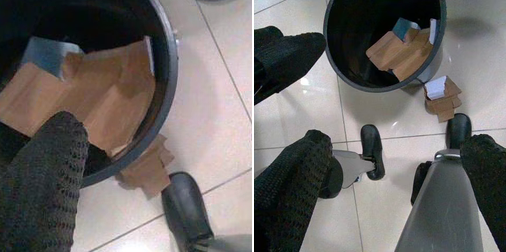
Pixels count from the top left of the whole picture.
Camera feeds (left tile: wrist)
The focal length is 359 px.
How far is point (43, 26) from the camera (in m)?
0.540
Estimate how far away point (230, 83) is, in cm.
66.7
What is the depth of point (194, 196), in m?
0.593
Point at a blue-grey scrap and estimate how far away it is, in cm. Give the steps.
Position in the image: (45, 57)
Edges: (47, 72), (56, 40)
Apparent size = √((56 − 47)² + (72 − 40)²) = 33 px
Actual size ≈ 5.2 cm
Distance = focal length × actual size / apparent size = 359 × 5.2 / 33 = 56.6 cm
